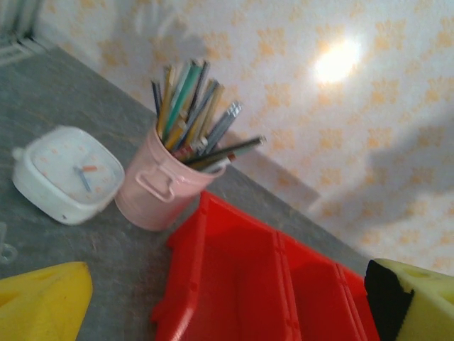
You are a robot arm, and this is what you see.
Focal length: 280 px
<question>Which sits closer to the frame's left border: the white clock at (67,173) or the pink cup at (152,192)? Format: JSON</question>
<answer>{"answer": "the white clock"}</answer>
<question>Suppose the white clock at (67,173) got nudged directly toward the pink cup at (152,192). Would it move to the right or left in the image? Format: JSON</question>
<answer>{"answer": "right"}</answer>
